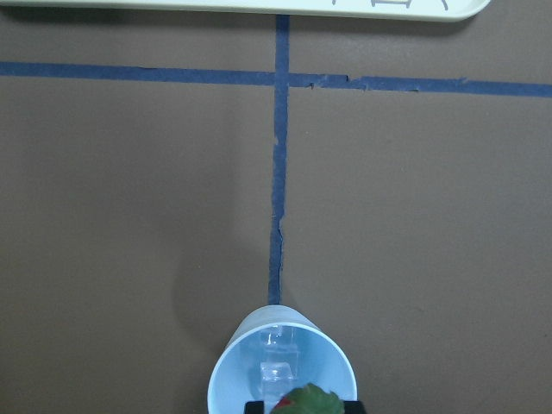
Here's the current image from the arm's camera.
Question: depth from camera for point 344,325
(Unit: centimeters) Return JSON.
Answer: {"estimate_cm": 29.0}

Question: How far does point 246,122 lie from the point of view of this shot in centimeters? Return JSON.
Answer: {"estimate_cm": 28.5}

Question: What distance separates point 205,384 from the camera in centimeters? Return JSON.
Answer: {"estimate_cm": 28.5}

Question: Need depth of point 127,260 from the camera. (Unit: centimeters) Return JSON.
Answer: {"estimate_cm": 28.2}

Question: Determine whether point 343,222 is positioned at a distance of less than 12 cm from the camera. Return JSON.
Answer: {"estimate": false}

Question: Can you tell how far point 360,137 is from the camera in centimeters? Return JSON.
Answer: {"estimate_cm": 29.0}

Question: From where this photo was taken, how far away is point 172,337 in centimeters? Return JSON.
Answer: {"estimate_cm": 28.3}

